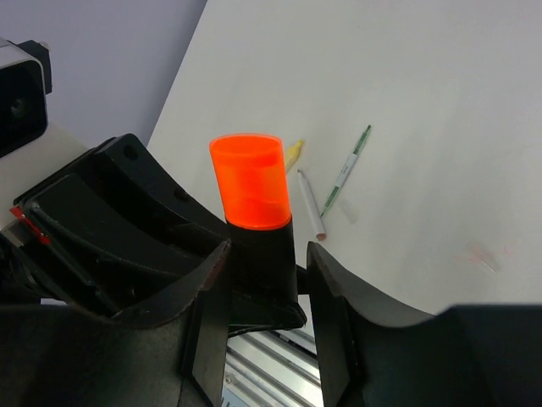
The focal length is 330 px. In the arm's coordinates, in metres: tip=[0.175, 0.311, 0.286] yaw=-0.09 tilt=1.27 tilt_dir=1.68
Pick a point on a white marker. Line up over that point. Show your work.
White marker: at (303, 184)
Going straight down, the gripper lands at: (270, 250)
Error right in the picture ≈ -0.117 m, ignoring height (the point only appears right of the landing spot because of the viewpoint)
Error up in the picture ≈ 0.156 m
Picture right, in the arm's axes = (cos(yaw), sin(yaw)) = (cos(-0.09), sin(-0.09)) = (0.996, -0.090)
Picture up, in the arm's axes = (-sin(yaw), cos(yaw)) = (0.090, 0.996)
Move = error right × picture right + error up × picture up = -0.117 × (0.996, -0.090) + 0.156 × (0.090, 0.996) = (-0.102, 0.166) m
Goal = tip + move = (0.175, 0.311) + (-0.102, 0.166) = (0.073, 0.477) m
Distance to move = √((-0.102)² + 0.166²) = 0.195 m
Already lined up (within 0.02 m)? 0.195 ≥ 0.02, so no
